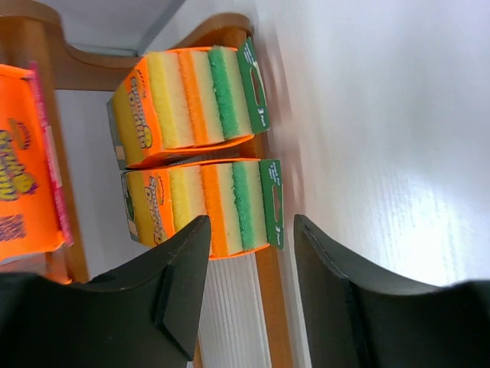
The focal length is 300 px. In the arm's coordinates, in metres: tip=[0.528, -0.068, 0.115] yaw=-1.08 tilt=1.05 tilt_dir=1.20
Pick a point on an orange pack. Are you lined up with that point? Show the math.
Orange pack: at (29, 222)
Going straight down, the gripper lands at: (350, 198)
Error right in the picture: about -0.094 m
Error up in the picture: about -0.004 m
Picture right, in the arm's axes = (cos(yaw), sin(yaw)) = (cos(-1.08), sin(-1.08)) = (0.471, -0.882)
Picture up, in the arm's axes = (-sin(yaw), cos(yaw)) = (0.882, 0.471)
Move = error right * picture right + error up * picture up = -0.094 * (0.471, -0.882) + (-0.004) * (0.882, 0.471) = (-0.048, 0.081) m
Target = tip + move = (0.528, -0.068) + (-0.048, 0.081) = (0.480, 0.013) m
Distance to move = sqrt((-0.048)^2 + 0.081^2) = 0.094 m
Lined up (within 0.02 m)? 0.094 >= 0.02, so no
